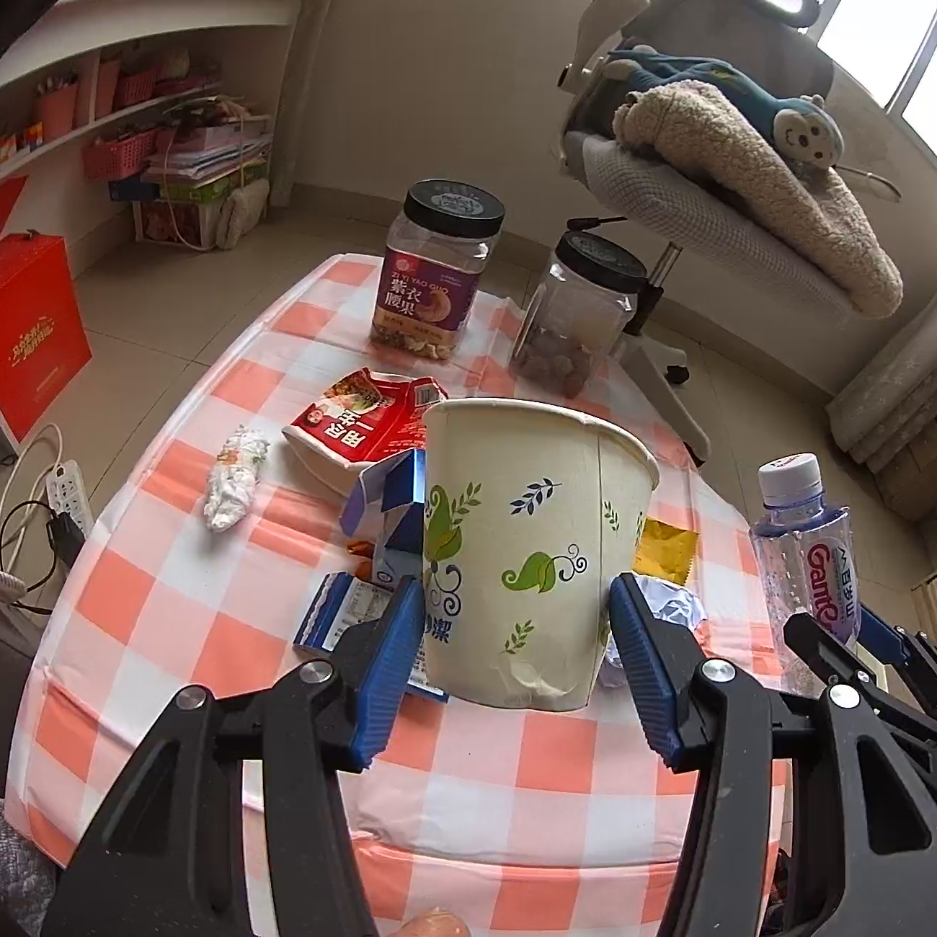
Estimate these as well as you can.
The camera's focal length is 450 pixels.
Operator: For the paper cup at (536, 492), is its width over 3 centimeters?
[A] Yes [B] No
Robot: A
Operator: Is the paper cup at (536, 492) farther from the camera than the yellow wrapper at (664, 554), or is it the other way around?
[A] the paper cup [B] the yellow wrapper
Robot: B
